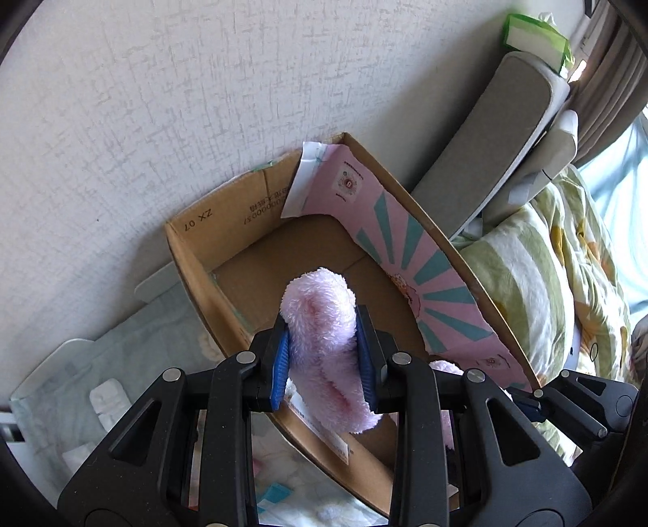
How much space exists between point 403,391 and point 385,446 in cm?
22.3

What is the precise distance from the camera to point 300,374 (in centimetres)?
10.8

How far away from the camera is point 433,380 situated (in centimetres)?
6.5

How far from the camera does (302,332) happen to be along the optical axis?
0.107 metres

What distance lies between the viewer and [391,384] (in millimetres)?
71

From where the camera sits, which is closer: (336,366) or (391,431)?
(336,366)

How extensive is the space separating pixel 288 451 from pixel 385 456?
106mm

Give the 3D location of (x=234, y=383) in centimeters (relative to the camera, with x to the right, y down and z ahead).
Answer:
(-2.7, 3.6, 6.6)

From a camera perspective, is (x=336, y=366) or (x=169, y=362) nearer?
(x=336, y=366)

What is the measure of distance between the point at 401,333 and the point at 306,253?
0.472 ft

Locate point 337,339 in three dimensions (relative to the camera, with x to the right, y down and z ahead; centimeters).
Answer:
(0.6, 3.3, 10.4)

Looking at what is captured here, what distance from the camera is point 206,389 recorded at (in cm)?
6.8

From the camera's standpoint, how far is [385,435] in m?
0.217

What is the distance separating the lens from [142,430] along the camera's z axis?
1.82 inches

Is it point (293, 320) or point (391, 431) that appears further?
point (391, 431)

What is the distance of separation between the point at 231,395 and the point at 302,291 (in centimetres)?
6.0

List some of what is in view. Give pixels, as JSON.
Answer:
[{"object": "open cardboard box", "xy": [190, 259]}]

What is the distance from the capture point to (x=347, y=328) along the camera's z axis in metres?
0.106
